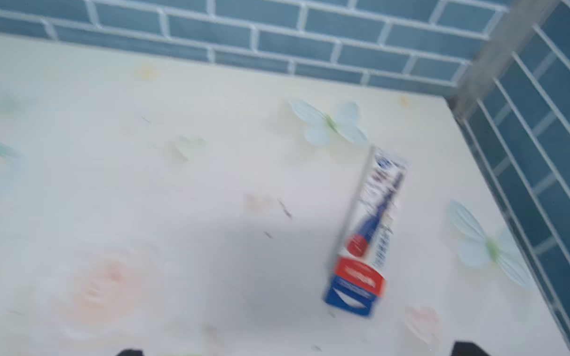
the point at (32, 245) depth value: 0.274 meters
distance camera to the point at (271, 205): 0.343 meters
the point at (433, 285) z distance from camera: 0.327 meters
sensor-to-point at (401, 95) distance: 0.510 meters
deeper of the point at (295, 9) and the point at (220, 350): The point at (295, 9)
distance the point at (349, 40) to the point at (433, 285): 0.329 meters
